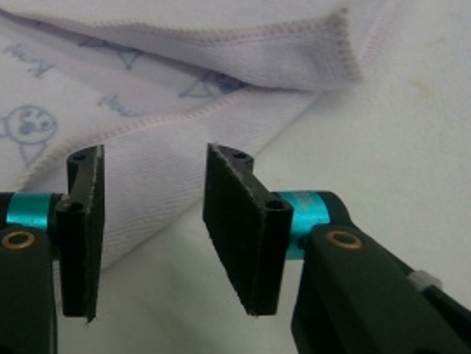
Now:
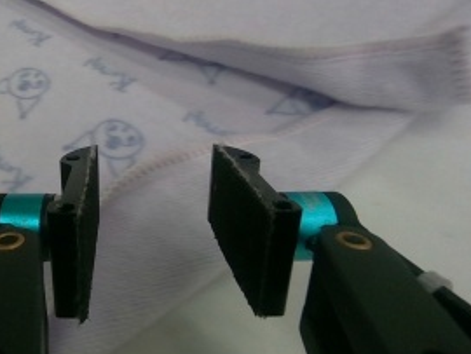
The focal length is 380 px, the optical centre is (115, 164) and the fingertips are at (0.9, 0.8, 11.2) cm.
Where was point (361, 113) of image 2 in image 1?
[267, 95]
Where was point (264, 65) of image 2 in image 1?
[173, 48]
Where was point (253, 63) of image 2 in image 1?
[163, 47]
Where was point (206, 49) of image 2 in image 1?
[120, 34]
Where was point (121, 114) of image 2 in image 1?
[36, 100]
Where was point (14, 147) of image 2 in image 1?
out of view
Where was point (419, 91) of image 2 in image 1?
[312, 71]
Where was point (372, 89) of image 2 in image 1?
[271, 70]
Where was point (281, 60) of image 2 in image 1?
[187, 43]
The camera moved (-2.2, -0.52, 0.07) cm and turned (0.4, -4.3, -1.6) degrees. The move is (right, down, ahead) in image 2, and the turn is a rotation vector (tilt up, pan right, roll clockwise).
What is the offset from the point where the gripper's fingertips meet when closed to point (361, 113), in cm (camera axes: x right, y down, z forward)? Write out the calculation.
Match in image 1: (267, 95)
Lens distortion: small
With the camera's turn undone = (267, 95) rotated by (-0.4, 4.3, 1.6) degrees = (303, 100)
Disparity in x = 303 − 361 = -58 px
Pixels from centre = 303 − 115 = 188 px
Depth = (focal length × move right − pixels from centre × move ahead) / disparity = (380 × (-2.2) − 188 × 0.07) / (-58) = (-836 − 13.16) / (-58) = -849.16 / (-58) = 14.6 cm
Right of the camera ≈ 9.6 cm
Down from the camera ≈ -2.0 cm
Offset = (right, down, depth) − fingertips = (9.6, -2.0, 14.6) − (0.9, 0.8, 11.2) = (8.7, -2.8, 3.4) cm
Between the fingers? no
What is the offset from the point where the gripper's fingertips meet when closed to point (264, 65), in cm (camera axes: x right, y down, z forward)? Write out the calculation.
Match in image 1: (173, 48)
Lens distortion: small
With the camera's turn undone = (173, 48) rotated by (-0.4, 4.3, 1.6) degrees = (206, 51)
Disparity in x = 206 − 264 = -58 px
Pixels from centre = 206 − 115 = 91 px
Depth = (focal length × move right − pixels from centre × move ahead) / disparity = (380 × (-2.2) − 91 × 0.07) / (-58) = (-836 − 6.37) / (-58) = -842.37 / (-58) = 14.5 cm
Right of the camera = (x − centre x) × depth / focal length = (264 − 115) × 14.5 / 380 = 5.7 cm
Down from the camera = (y − centre y) × depth / focal length = (65 − 164) × 14.5 / 380 = -3.8 cm
Offset = (right, down, depth) − fingertips = (5.7, -3.8, 14.5) − (0.9, 0.8, 11.2) = (4.8, -4.6, 3.3) cm
Between the fingers? no
